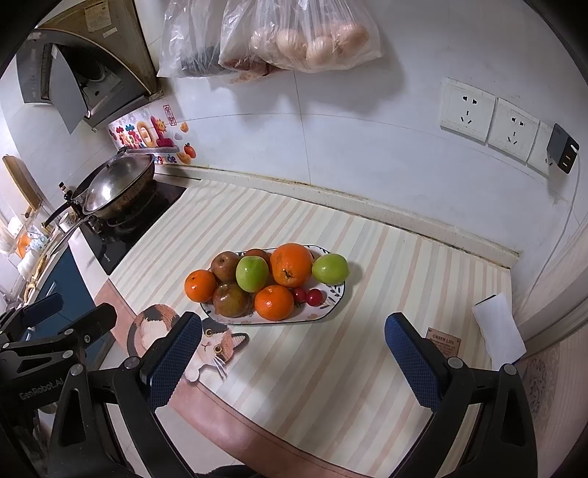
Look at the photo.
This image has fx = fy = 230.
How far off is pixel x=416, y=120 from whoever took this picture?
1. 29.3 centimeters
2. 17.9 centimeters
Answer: 1. 29.3 centimeters
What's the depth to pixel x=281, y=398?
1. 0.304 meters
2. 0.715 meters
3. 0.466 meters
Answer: 1. 0.304 meters
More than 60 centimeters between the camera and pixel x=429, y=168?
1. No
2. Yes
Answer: 1. No
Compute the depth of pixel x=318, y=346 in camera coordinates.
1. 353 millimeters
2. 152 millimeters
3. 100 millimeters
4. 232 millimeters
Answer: 1. 353 millimeters
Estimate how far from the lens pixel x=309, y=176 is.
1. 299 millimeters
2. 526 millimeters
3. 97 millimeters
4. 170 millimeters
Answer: 2. 526 millimeters
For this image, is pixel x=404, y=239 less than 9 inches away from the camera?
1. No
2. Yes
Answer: 1. No
